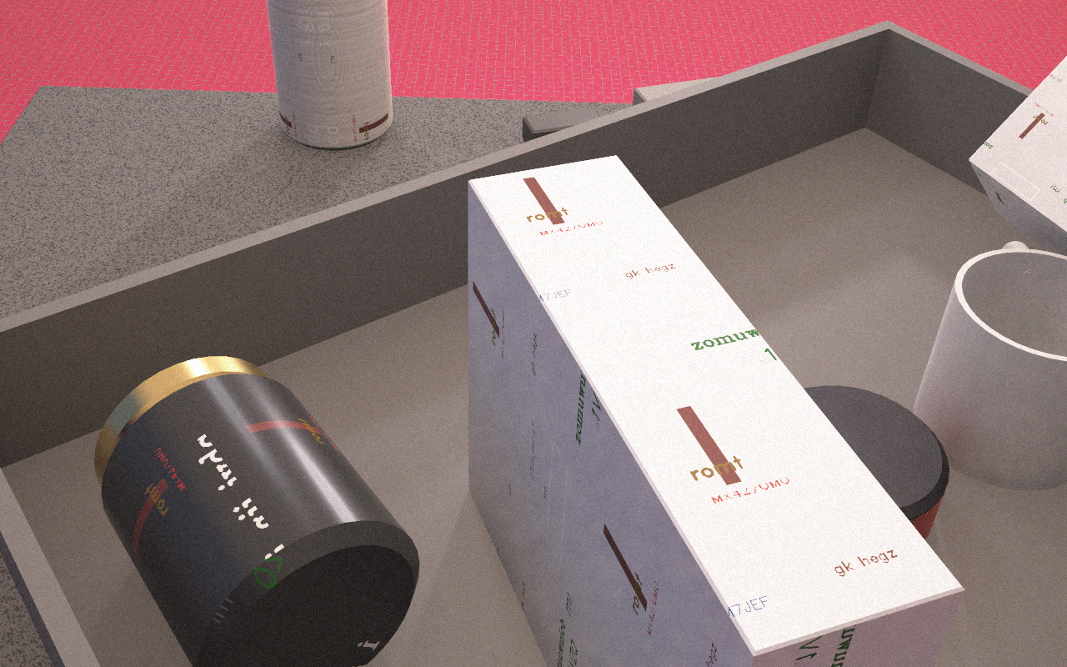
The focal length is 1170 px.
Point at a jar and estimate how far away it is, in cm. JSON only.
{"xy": [251, 522], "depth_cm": 39.9}
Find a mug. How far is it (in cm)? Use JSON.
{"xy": [999, 378], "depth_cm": 51.0}
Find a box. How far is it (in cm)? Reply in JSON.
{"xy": [667, 453], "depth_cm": 32.1}
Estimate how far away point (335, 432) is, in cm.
55.5
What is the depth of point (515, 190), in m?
0.420
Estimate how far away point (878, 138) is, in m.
0.788
